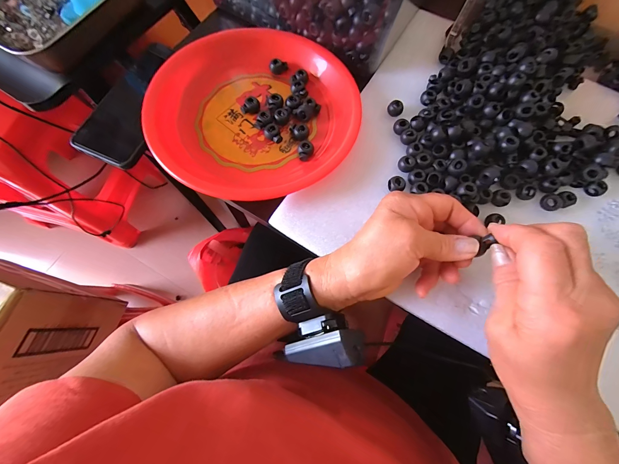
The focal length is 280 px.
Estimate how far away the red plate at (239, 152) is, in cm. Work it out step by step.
Endpoints: (140, 115), (361, 115)
Real size ≈ 25.0 cm
Apparent size = 361 − 140 = 221 px
Depth = focal length × real size / apparent size = 280 × 25.0 / 221 = 31.7 cm
